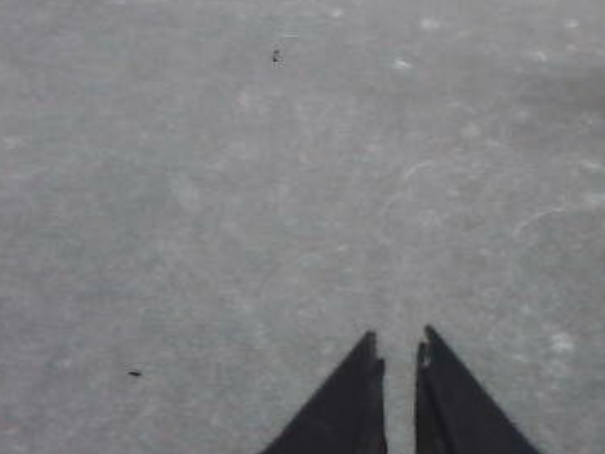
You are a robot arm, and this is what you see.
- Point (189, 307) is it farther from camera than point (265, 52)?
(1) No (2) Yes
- (1) No
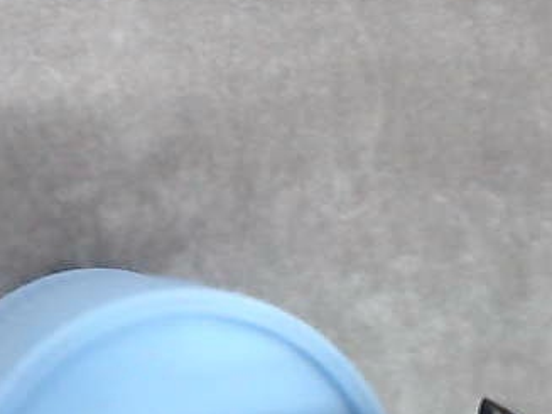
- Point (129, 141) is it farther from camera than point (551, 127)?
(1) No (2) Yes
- (1) No
